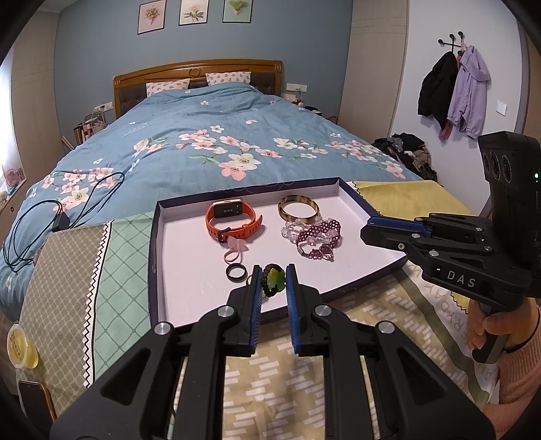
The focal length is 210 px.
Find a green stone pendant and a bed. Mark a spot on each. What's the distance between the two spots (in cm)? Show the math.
Green stone pendant: at (275, 280), depth ≈ 11.9 cm
Bed: at (210, 135), depth ≈ 73.1 cm
Difference across the image ≈ 42.9 cm
Depth difference = 73.1 - 11.9 = 61.2 cm
Total distance = √(difference across the image² + depth difference²) = √(42.9² + 61.2²) = 74.7 cm
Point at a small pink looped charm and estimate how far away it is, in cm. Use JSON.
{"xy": [234, 251], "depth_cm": 24.0}
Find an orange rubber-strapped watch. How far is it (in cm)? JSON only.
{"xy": [233, 220], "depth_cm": 28.2}
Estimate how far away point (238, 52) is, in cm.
163.3
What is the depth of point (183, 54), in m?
1.466
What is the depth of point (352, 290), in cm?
20.2
